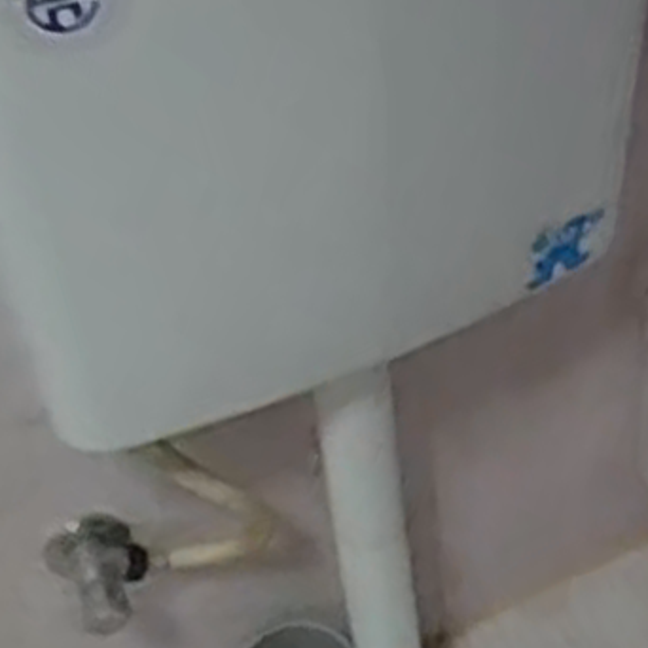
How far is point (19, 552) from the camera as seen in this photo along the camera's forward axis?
1027 mm

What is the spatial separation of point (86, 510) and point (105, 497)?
0.015m

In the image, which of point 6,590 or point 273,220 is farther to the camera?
point 6,590

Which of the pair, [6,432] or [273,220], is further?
[6,432]

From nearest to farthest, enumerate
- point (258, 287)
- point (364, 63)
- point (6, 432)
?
1. point (364, 63)
2. point (258, 287)
3. point (6, 432)

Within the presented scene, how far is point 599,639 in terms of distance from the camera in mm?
1265

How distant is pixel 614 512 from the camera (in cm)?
128.1

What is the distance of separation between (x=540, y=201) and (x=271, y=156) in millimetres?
187

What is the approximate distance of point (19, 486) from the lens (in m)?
0.996

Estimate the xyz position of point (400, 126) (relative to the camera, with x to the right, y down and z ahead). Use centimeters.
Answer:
(4.0, -10.4, 78.1)

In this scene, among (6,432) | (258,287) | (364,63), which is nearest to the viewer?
(364,63)

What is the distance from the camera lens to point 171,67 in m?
0.673

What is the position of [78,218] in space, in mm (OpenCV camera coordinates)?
(-117, -51, 728)

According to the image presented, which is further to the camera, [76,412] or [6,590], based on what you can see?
[6,590]

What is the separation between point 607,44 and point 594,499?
1.783ft

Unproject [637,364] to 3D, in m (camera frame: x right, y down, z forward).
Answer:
(0.257, 0.034, 1.211)

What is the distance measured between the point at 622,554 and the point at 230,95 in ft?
2.371

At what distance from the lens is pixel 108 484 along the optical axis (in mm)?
1010

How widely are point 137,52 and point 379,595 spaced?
53.4 cm

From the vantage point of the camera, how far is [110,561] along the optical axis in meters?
1.001

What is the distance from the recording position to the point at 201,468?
3.073 feet

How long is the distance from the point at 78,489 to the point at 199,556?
9.9 cm

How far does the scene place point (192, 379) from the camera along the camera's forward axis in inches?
33.06
